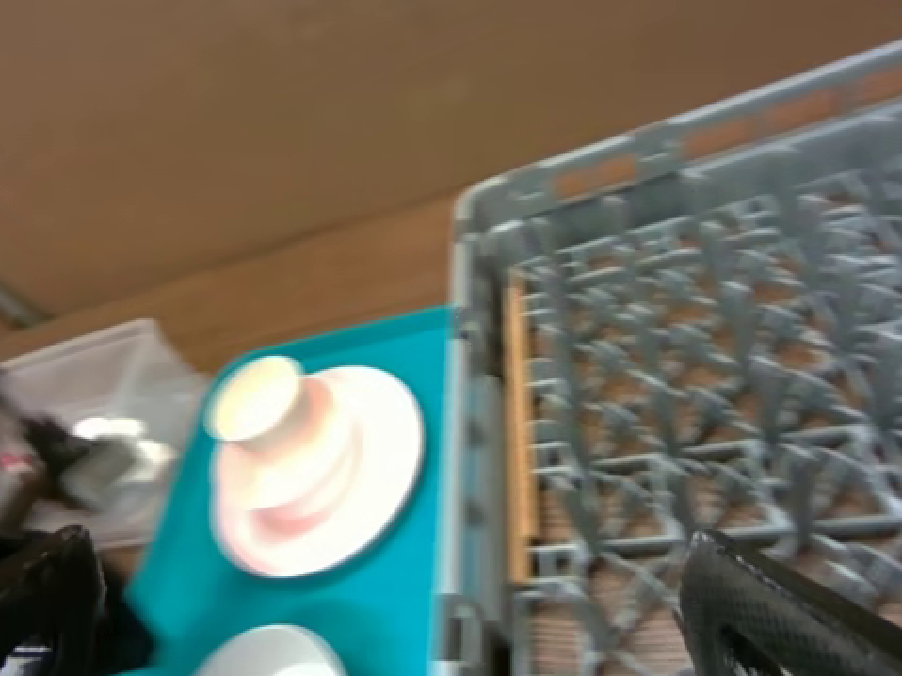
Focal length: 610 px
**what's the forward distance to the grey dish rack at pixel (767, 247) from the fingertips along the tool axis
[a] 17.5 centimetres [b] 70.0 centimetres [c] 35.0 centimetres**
c

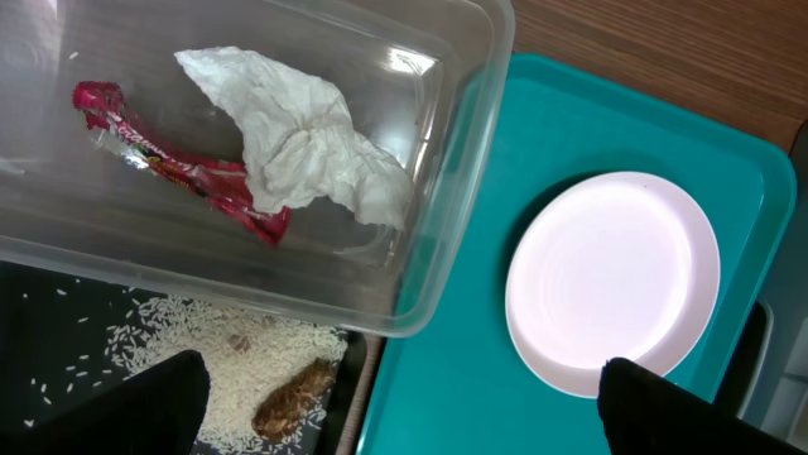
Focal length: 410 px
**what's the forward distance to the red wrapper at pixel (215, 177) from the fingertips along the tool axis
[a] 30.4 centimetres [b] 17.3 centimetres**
b

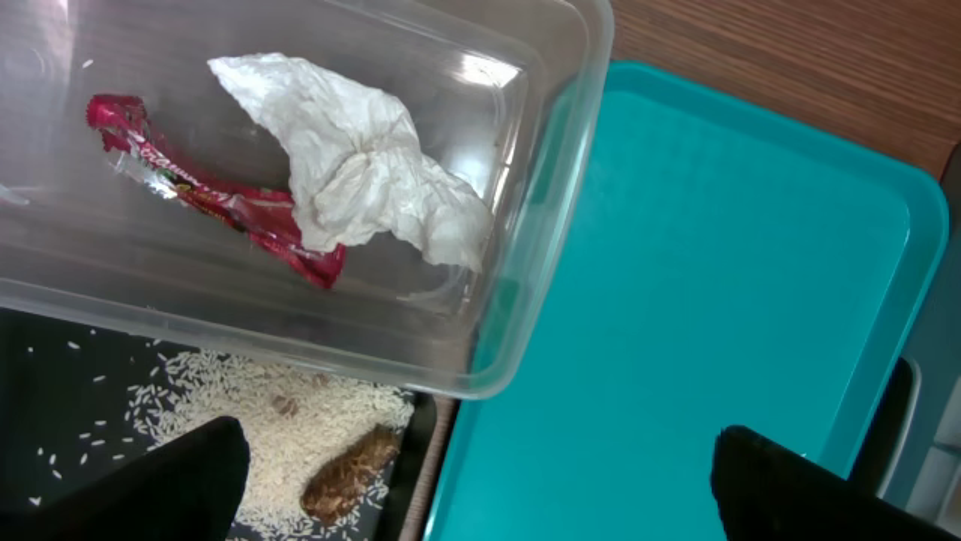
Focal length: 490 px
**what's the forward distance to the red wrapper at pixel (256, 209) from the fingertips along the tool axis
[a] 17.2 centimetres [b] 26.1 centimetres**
a

